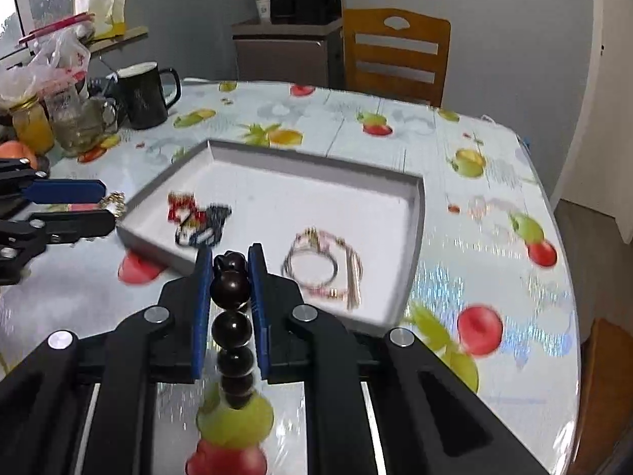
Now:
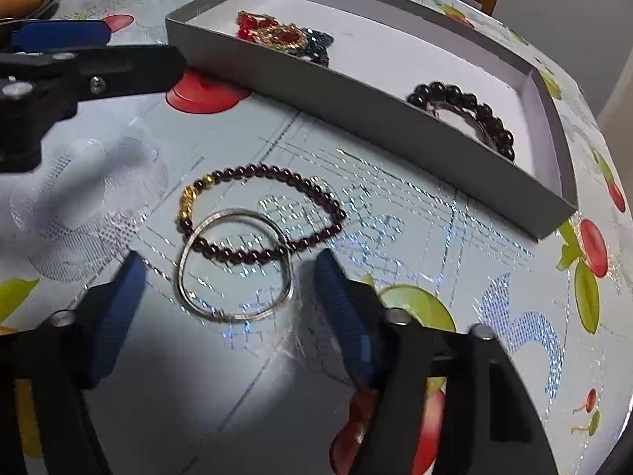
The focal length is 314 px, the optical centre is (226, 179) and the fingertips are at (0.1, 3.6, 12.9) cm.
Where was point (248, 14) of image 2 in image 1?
[175, 195]
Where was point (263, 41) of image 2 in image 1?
[180, 224]
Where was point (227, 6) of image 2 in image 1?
[160, 190]
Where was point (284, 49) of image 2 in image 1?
[193, 229]
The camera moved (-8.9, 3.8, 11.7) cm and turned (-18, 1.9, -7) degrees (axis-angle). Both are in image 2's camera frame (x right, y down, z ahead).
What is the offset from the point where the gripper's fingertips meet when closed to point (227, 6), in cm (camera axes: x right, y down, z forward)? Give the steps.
Same point in image 1: (160, 190)
Lens distortion: noticeable, but triangulation still works here
Without the rotation = (160, 190) rotated by (18, -1.9, 7) degrees = (151, 79)
Disparity in x = 151 - 227 = -76 px
Pixels from centre = 151 - 226 = -75 px
Depth = (focal length · move right - pixels from centre · move ahead) / disparity = (314 · (-8.9) - (-75) · 11.7) / (-76) = (-2794.6 - (-877.5)) / (-76) = -1917.1 / (-76) = 25.2 cm
Right of the camera ≈ 0.1 cm
Down from the camera ≈ -15.7 cm
Offset = (right, down, depth) - fingertips = (0.1, -15.7, 25.2) - (0.1, 3.6, 12.9) = (0.0, -19.3, 12.3) cm
Between the fingers? no
